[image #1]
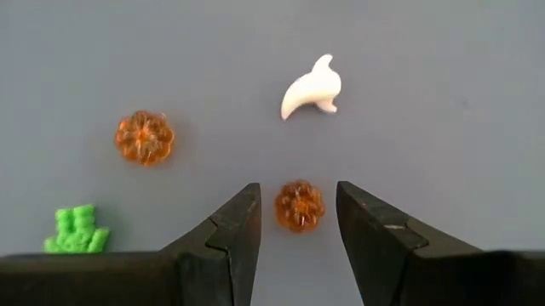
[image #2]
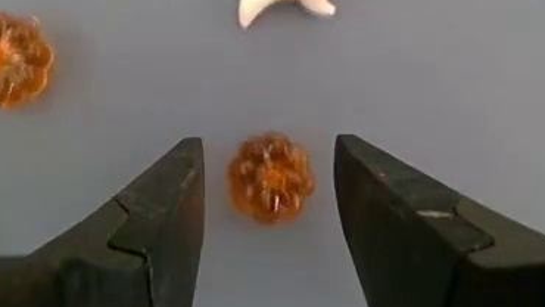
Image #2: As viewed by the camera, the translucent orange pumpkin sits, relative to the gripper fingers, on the left.
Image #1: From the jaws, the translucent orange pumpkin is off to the left as seen in the photo.
